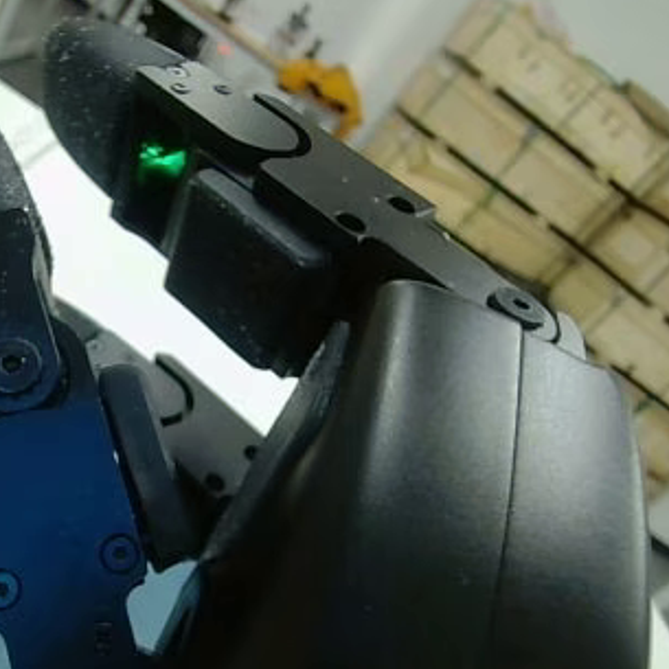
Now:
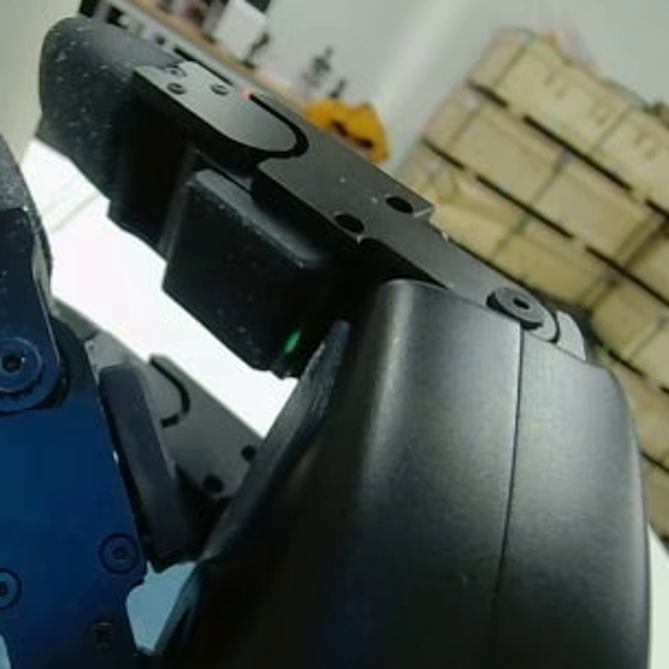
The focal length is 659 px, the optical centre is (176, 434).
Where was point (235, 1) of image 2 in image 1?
out of view
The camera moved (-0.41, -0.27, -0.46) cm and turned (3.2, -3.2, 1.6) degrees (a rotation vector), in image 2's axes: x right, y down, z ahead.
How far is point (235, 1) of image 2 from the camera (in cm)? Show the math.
Same point in image 1: out of view, so can't triangulate
Depth: about 342.2 cm
